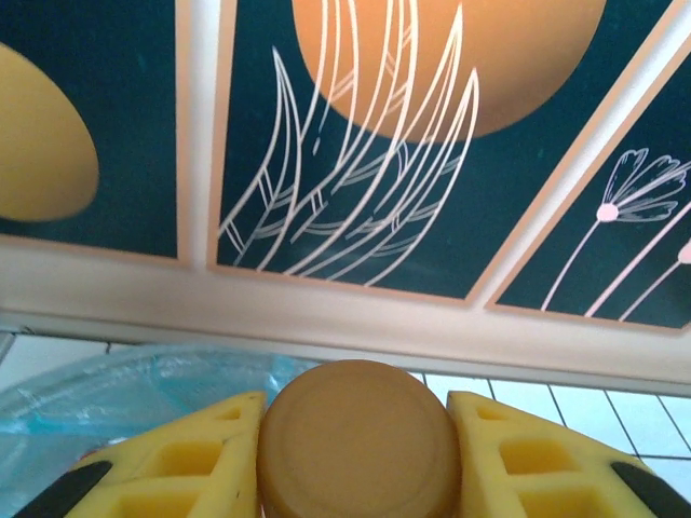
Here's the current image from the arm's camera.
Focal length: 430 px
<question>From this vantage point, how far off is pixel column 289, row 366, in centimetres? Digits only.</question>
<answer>21.8</answer>
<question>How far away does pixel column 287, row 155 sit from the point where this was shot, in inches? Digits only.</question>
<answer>15.2</answer>
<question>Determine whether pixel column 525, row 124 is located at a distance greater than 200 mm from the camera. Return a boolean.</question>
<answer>True</answer>
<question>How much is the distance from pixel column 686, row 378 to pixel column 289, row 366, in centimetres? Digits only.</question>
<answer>78.3</answer>
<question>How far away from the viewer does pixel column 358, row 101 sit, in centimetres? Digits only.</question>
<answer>35.4</answer>
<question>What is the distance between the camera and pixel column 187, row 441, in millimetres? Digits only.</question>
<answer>71</answer>
